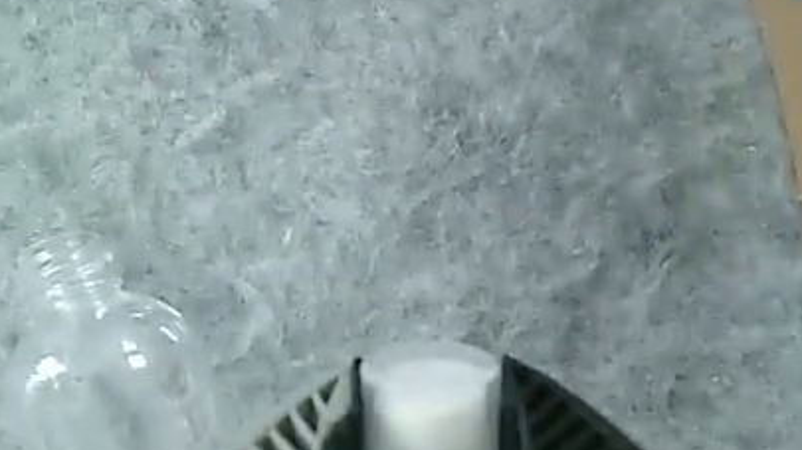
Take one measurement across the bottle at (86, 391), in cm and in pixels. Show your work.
True size ≈ 4.4 cm
Edge pixels: (17, 421), (192, 346)
Apparent size = sqrt((192 - 17)^2 + (421 - 346)^2) = 190 px
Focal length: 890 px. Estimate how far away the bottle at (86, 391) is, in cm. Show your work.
Depth = focal length * true size / apparent size = 890 * 4.4 / 190 = 20.6 cm
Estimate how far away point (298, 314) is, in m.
0.22
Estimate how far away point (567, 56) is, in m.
0.23
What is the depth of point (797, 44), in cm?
20.4
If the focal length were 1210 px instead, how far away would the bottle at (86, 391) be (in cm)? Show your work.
Depth = focal length * true size / apparent size = 1210 * 4.4 / 190 = 28.0 cm
